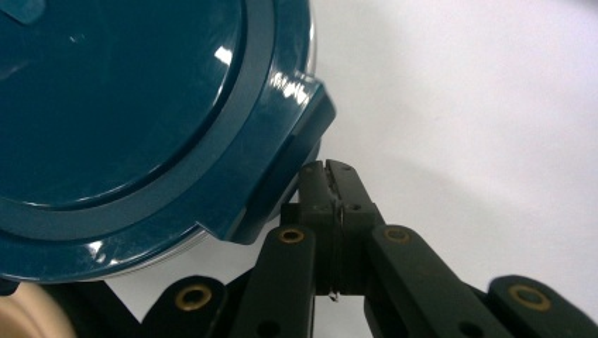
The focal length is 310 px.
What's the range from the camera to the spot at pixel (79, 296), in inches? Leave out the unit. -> 5.9
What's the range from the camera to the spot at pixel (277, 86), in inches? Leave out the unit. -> 3.0
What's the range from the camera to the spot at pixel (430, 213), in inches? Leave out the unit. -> 5.5
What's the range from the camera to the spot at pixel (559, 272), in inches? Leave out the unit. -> 5.0
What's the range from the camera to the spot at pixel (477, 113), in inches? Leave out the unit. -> 5.7
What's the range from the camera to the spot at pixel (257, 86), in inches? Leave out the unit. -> 3.0
